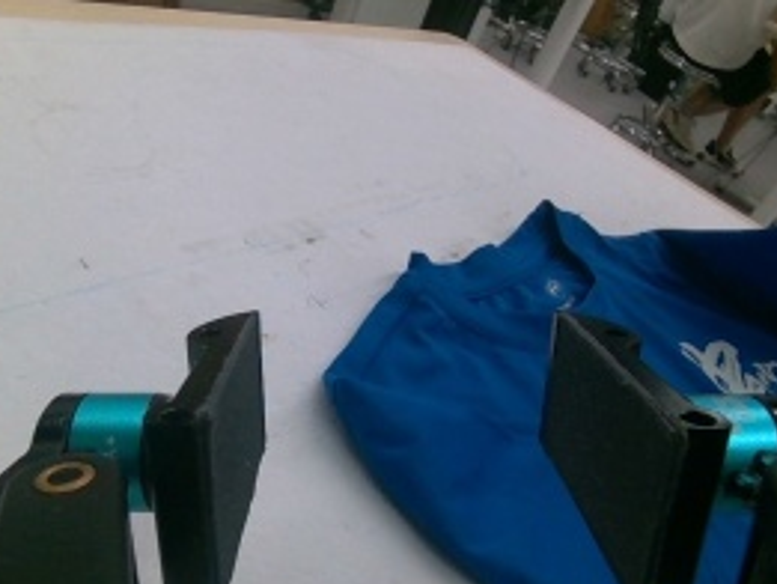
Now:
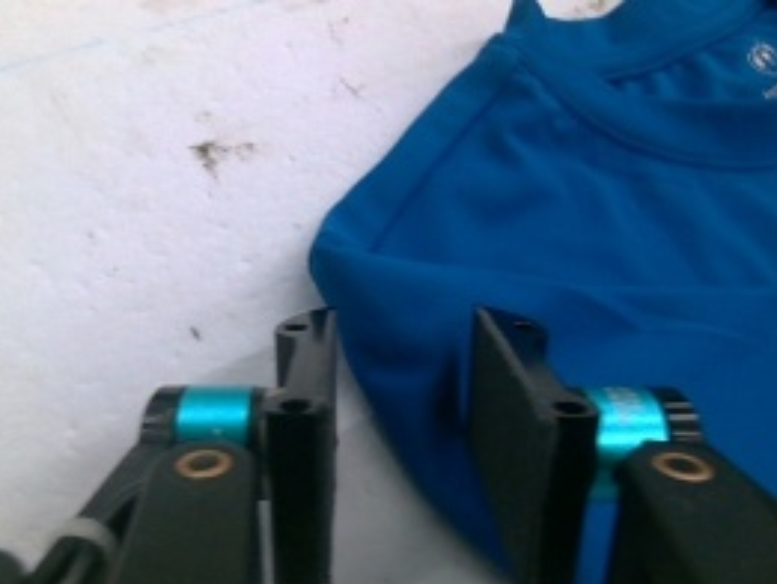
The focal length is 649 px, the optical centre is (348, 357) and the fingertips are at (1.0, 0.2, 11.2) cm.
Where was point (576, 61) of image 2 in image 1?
[449, 288]
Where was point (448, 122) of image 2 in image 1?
[383, 322]
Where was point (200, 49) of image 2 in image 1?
[223, 276]
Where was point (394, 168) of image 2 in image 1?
[357, 348]
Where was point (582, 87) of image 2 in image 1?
[455, 303]
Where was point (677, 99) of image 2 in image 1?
[509, 311]
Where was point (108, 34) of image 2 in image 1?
[164, 265]
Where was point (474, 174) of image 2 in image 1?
[402, 353]
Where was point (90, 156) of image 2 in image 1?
[169, 338]
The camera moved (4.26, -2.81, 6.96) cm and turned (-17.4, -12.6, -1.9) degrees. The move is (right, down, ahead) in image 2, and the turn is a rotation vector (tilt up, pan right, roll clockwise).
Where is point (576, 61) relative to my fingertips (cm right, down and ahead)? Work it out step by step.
Same point in image 1: (449, 288)
Lens distortion: small
Corrected for the turn = (449, 288) rotated by (17.4, 12.6, 1.9) degrees = (626, 69)
Parallax in x = 626 - 576 = 50 px
Pixels from centre = 626 - 348 = 278 px
Depth = (focal length * move right - pixels from centre * move ahead) / parallax = (649 * 4.26 - 278 * 6.96) / 50 = (2764.74 - 1934.88) / 50 = 829.86 / 50 = 16.6 cm
Right of the camera = (x - centre x) * depth / focal length = (576 - 348) * 16.6 / 649 = 5.8 cm
Down from the camera = (y - centre y) * depth / focal length = (61 - 357) * 16.6 / 649 = -7.6 cm
Offset = (right, down, depth) - fingertips = (5.8, -7.6, 16.6) - (1.0, 0.2, 11.2) = (4.8, -7.8, 5.4) cm
Is that point where the fingertips would close? no
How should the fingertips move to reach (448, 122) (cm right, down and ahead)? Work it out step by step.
Same point in image 1: (383, 322)
Lens distortion: small
Corrected for the turn = (383, 322) rotated by (17.4, 12.6, 1.9) degrees = (544, 112)
Parallax in x = 544 - 448 = 96 px
Pixels from centre = 544 - 348 = 196 px
Depth = (focal length * move right - pixels from centre * move ahead) / parallax = (649 * 4.26 - 196 * 6.96) / 96 = (2764.74 - 1364.16) / 96 = 1400.58 / 96 = 14.6 cm
Right of the camera = (x - centre x) * depth / focal length = (448 - 348) * 14.6 / 649 = 2.2 cm
Down from the camera = (y - centre y) * depth / focal length = (122 - 357) * 14.6 / 649 = -5.3 cm
Offset = (right, down, depth) - fingertips = (2.2, -5.3, 14.6) - (1.0, 0.2, 11.2) = (1.2, -5.5, 3.4) cm
Is that point where the fingertips would close? no
